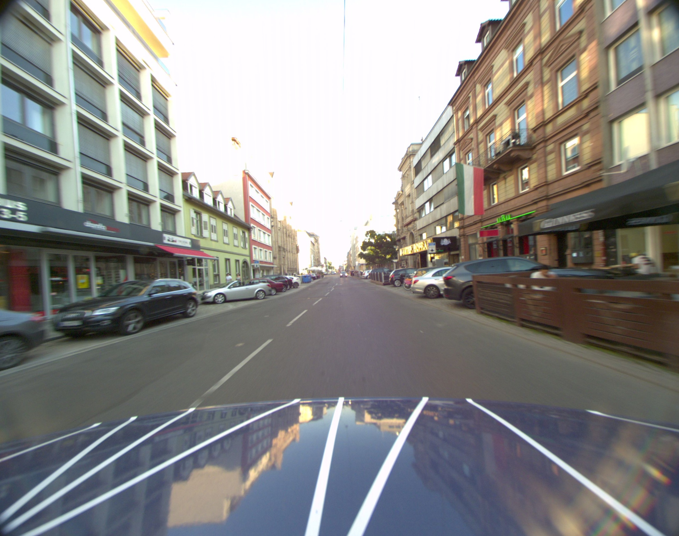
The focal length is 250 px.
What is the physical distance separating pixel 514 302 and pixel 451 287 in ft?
9.18

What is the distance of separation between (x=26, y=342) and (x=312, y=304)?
9118mm

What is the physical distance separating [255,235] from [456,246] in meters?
26.6

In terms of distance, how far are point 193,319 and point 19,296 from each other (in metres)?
6.22

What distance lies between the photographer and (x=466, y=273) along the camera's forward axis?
835 centimetres

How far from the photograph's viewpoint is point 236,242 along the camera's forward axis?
29371 mm

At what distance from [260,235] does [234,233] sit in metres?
9.37

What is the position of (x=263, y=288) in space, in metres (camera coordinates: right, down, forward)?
(-5.06, 1.39, 16.49)

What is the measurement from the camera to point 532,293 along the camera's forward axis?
506cm

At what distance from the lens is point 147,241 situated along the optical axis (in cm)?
1412

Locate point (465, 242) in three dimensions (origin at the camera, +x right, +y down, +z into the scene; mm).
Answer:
(11181, -2258, 21952)

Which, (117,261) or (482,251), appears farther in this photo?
(482,251)

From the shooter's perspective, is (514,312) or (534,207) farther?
(534,207)

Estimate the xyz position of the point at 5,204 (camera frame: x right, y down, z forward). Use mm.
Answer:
(-10828, -2043, 8207)

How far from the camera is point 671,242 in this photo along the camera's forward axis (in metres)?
9.96

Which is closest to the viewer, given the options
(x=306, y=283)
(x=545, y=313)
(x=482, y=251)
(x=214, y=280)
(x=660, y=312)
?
(x=660, y=312)

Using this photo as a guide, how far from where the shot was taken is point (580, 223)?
405 centimetres

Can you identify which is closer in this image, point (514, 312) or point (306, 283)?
point (514, 312)

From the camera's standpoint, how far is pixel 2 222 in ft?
26.5

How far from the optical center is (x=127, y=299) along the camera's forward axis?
9187mm

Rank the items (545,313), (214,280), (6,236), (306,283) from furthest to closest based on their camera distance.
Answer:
(306,283), (214,280), (6,236), (545,313)

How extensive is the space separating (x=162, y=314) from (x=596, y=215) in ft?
37.8

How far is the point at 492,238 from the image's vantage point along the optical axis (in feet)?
61.4
